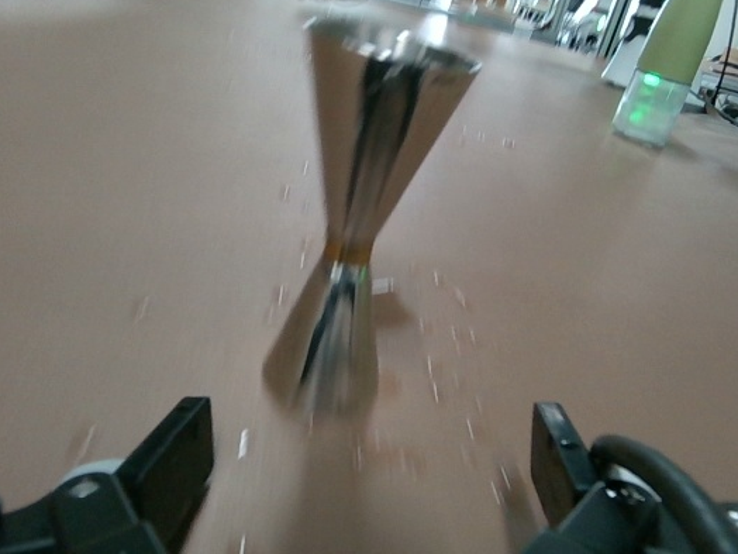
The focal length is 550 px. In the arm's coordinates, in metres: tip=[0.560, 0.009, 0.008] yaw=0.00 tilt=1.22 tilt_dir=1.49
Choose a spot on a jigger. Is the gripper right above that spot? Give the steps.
Jigger: pixel (362, 202)
Spot straight below the gripper: (365, 457)
Gap right in the image ≈ -0.016 m
Gap up in the image ≈ 0.022 m
Image right, in the arm's axes = (cos(yaw), sin(yaw)) = (cos(0.00), sin(0.00)) = (1.000, 0.000)
Image up, in the arm's axes = (-sin(yaw), cos(yaw)) = (0.000, 1.000)
Move = gap right * image right + gap up * image up = -0.016 * (1.000, 0.000) + 0.022 * (0.000, 1.000) = (-0.016, 0.022) m
Goal = tip + move = (0.560, 0.009) + (-0.016, 0.022) = (0.544, 0.031) m
Distance to move = sqrt((-0.016)^2 + 0.022^2) = 0.027 m
Lined up (within 0.02 m)? 0.027 >= 0.02, so no
